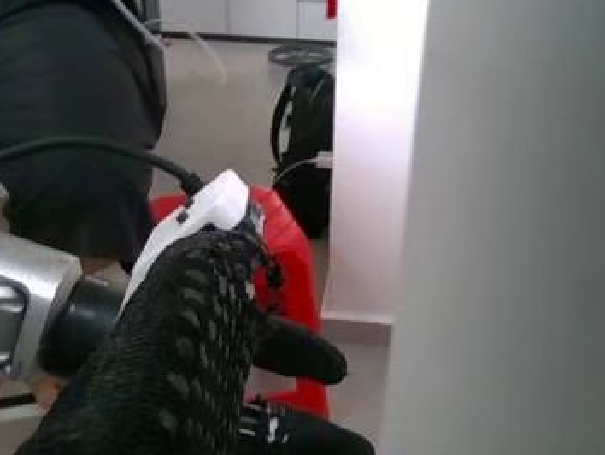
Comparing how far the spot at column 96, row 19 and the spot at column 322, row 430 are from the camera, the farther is the spot at column 96, row 19.
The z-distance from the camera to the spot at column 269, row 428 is 27.8 centimetres.
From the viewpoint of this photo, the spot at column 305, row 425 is 28.7 centimetres away.
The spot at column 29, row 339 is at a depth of 30.7 centimetres.
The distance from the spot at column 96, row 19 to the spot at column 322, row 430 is 80.0 centimetres.
